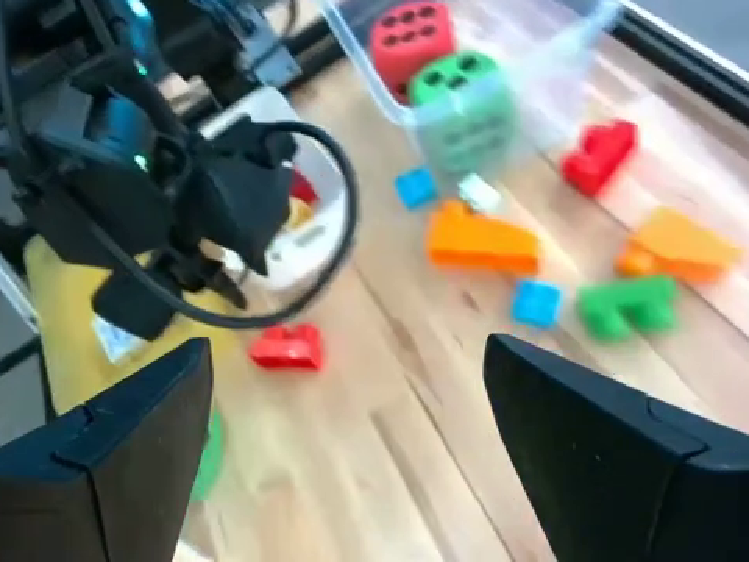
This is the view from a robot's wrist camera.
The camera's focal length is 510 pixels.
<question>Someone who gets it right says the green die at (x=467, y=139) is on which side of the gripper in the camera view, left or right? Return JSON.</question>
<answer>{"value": "right"}</answer>
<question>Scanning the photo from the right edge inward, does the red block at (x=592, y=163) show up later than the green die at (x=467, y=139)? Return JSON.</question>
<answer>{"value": "no"}</answer>
